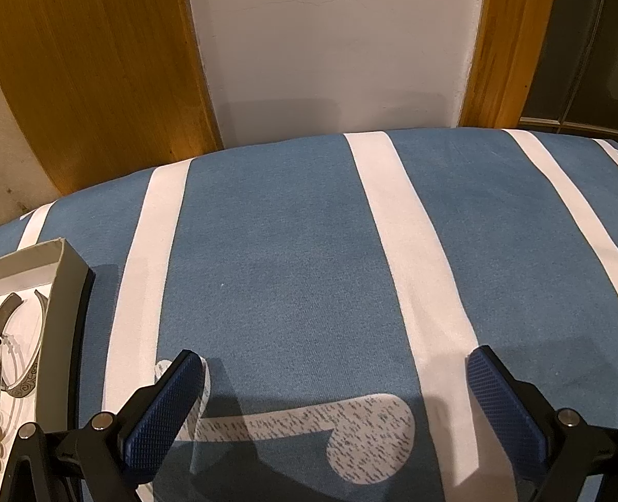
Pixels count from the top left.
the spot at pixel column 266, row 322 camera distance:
12.5 centimetres
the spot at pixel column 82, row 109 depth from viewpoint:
16.8 centimetres
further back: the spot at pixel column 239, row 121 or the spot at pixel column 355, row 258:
The spot at pixel column 239, row 121
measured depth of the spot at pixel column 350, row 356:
11.3 centimetres
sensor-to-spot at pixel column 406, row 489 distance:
8.0 centimetres
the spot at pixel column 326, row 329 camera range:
12.1 centimetres
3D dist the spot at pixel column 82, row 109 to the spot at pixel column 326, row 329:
22.0 centimetres
